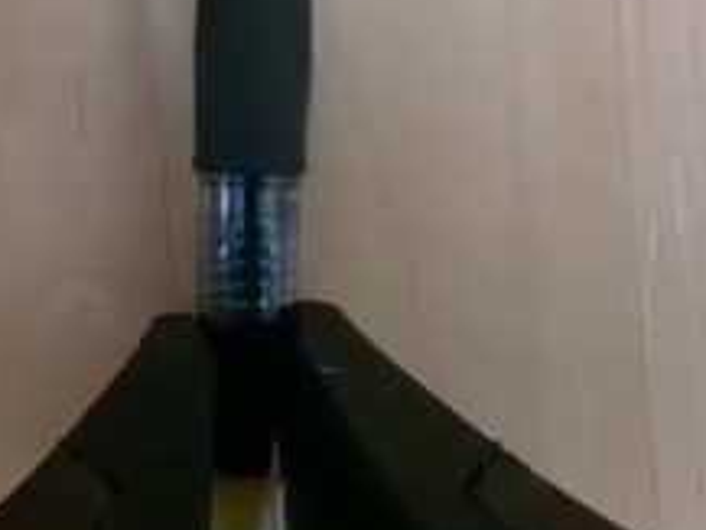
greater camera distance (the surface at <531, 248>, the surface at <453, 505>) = surface at <531, 248>
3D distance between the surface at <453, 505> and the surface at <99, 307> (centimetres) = 3.4
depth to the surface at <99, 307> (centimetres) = 8.7
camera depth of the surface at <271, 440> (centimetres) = 9.3
